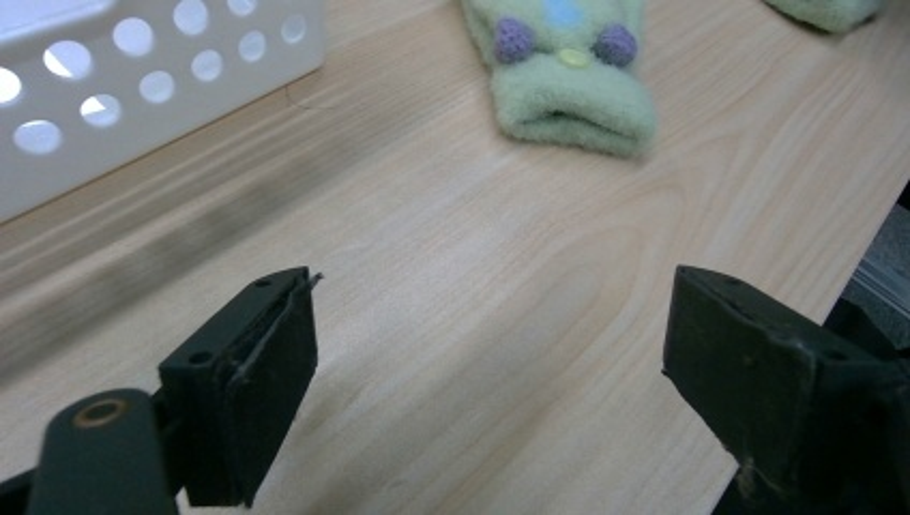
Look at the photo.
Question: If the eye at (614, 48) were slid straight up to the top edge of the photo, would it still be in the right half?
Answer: yes

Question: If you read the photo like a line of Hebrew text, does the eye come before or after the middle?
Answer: before

